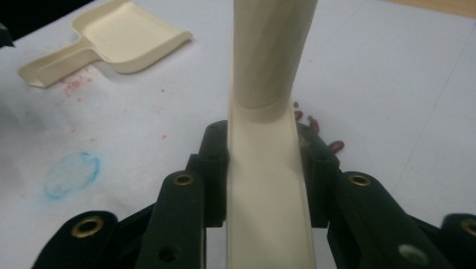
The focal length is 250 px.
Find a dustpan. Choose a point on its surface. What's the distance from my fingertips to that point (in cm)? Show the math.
Where the fingertips would meet: at (256, 148), depth ≈ 11.2 cm
Dustpan: at (128, 38), depth ≈ 33.0 cm
Forward = object depth − fingertip depth = 33.0 − 11.2 = 21.8 cm
Right of the fingertips ≈ -15.7 cm
Down from the fingertips ≈ -13.7 cm
Straight-line distance = √(forward² + right² + down²) = √(21.8² + (-15.7)² + (-13.7)²) = 30.2 cm
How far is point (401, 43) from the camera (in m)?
0.262
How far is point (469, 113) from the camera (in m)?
0.201
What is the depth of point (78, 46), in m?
0.305
